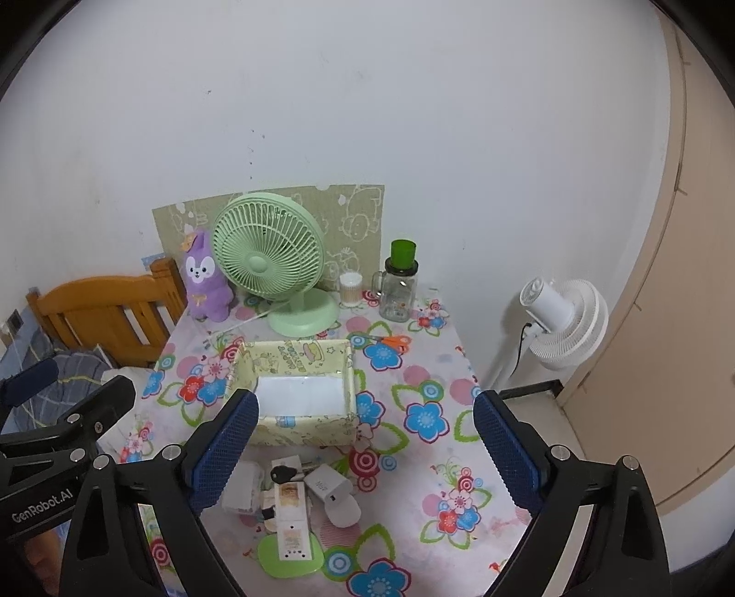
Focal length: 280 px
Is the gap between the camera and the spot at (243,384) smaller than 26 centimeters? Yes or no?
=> No.
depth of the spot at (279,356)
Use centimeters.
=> About 48.1 centimeters.
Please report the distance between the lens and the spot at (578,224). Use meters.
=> About 0.681 meters.
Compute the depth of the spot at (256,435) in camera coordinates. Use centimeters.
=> About 38.1 centimeters.
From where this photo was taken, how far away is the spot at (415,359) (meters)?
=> About 0.573 meters.
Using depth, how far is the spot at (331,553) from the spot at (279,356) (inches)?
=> About 13.3 inches.
